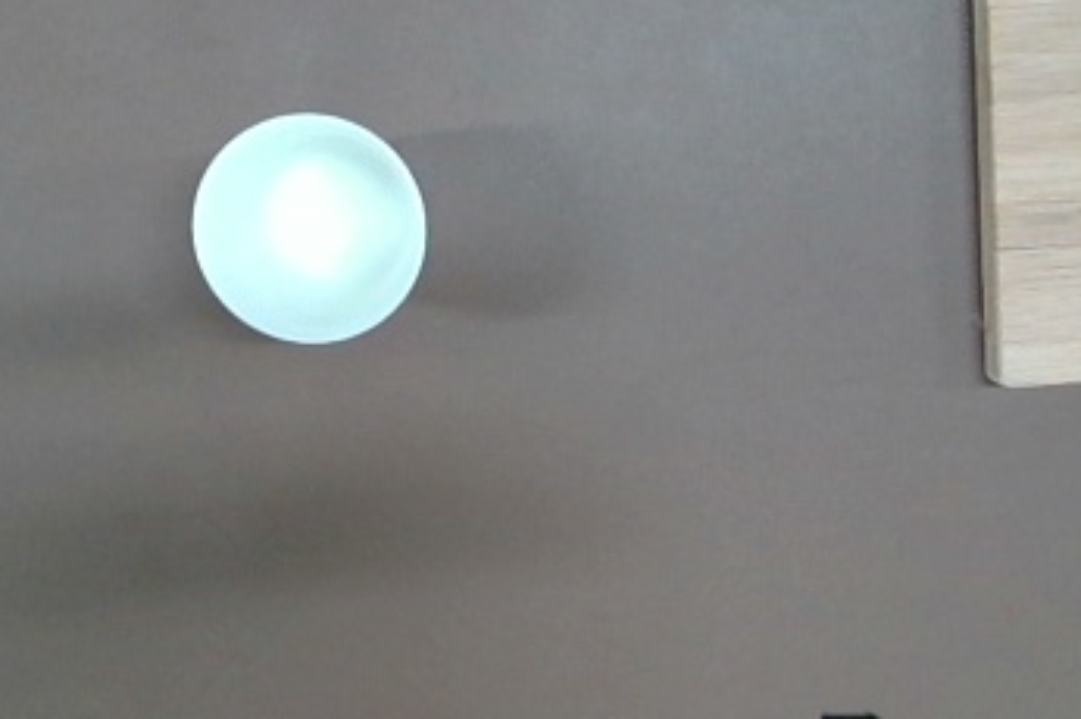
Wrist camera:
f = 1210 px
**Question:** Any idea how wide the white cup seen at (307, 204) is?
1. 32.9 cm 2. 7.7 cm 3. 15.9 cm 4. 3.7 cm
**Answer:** 2. 7.7 cm

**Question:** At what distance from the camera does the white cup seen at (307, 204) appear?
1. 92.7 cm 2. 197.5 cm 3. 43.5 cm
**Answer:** 3. 43.5 cm

